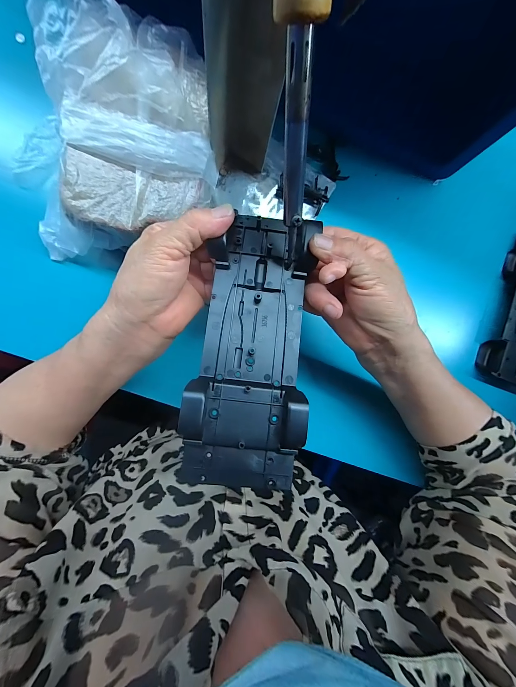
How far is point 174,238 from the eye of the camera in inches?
6.64

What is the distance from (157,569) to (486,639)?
225 mm

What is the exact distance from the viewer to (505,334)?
1.036 feet

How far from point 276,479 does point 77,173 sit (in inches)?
11.18

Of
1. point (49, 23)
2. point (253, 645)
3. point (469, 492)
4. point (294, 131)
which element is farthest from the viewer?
point (469, 492)

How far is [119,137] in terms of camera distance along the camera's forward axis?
202mm

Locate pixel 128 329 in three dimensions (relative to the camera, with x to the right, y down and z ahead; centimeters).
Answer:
(-9.3, -1.0, 18.5)

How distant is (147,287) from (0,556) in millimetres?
200

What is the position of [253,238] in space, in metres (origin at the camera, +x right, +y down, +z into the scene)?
(-0.003, -0.082, 0.202)

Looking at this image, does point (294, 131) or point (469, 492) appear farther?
point (469, 492)

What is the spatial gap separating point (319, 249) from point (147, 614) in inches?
10.27

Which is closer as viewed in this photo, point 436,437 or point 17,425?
point 17,425

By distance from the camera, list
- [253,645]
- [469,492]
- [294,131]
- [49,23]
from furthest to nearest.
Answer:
[469,492], [49,23], [253,645], [294,131]

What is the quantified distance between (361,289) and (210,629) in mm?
228

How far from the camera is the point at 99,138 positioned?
20.5 cm

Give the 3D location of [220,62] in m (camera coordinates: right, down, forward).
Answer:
(-0.025, -0.189, 0.174)

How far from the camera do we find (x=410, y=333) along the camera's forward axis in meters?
0.195

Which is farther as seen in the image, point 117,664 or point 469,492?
point 469,492

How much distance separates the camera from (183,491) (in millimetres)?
249

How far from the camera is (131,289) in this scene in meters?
0.171

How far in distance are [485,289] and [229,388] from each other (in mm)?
369

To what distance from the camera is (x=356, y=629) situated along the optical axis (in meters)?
0.165

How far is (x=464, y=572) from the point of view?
201 millimetres
